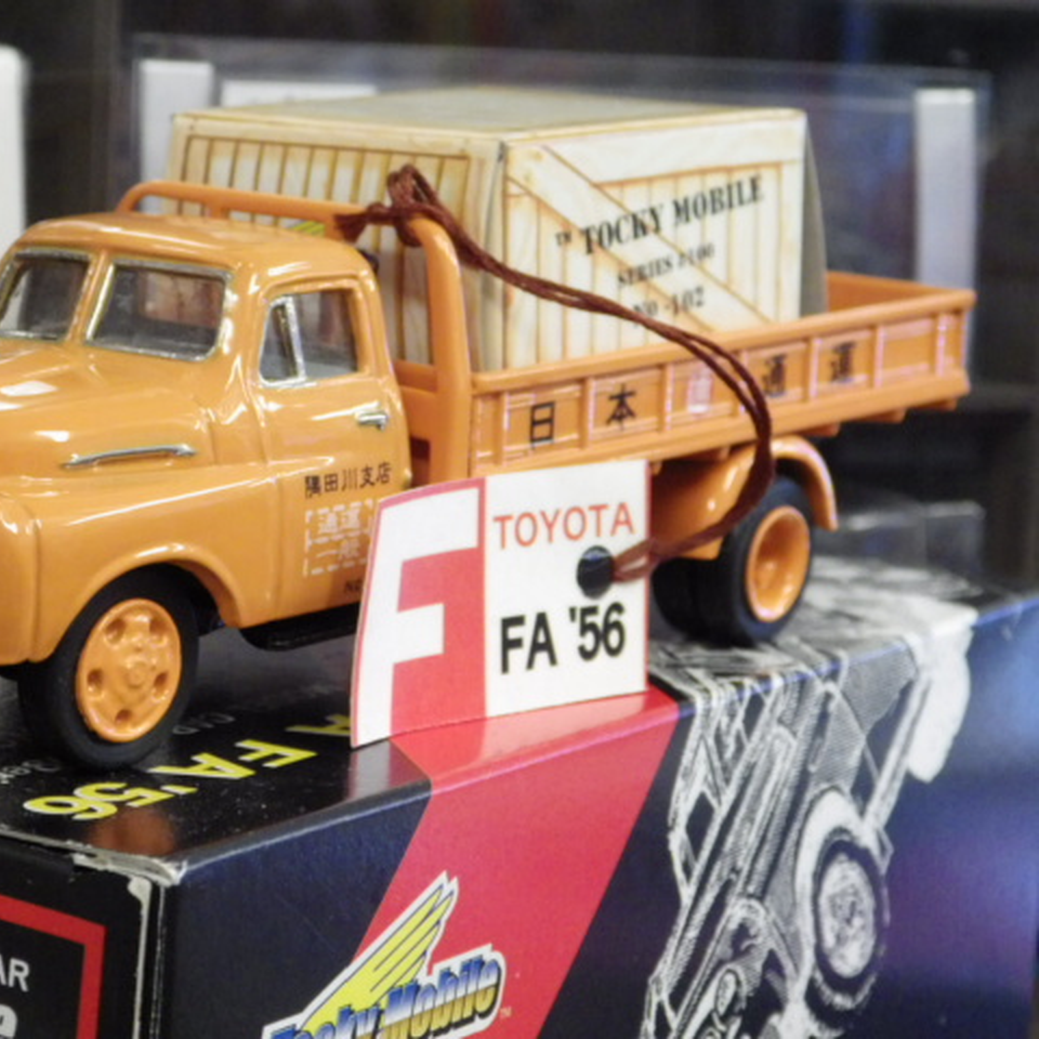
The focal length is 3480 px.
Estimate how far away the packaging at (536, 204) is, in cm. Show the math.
Edge pixels: (168, 172), (818, 176)
Real size ~ 7.5 cm
Size in the image = sqrt((818 - 168)**2 + (176 - 172)**2) = 650 px
Depth = focal length * real size / size in the image = 3480 * 7.5 / 650 = 40.2 cm
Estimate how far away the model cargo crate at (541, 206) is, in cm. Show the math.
Edge pixels: (167, 177), (809, 140)
Real size ~ 7.4 cm
Size in the image = sqrt((809 - 167)**2 + (177 - 140)**2) = 643 px
Depth = focal length * real size / size in the image = 3480 * 7.4 / 643 = 40.0 cm
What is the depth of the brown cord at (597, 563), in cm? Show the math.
Edge pixels: (409, 164), (677, 559)
Real size ~ 5.2 cm
Size in the image = sqrt((677 - 409)**2 + (559 - 164)**2) = 477 px
Depth = focal length * real size / size in the image = 3480 * 5.2 / 477 = 37.9 cm
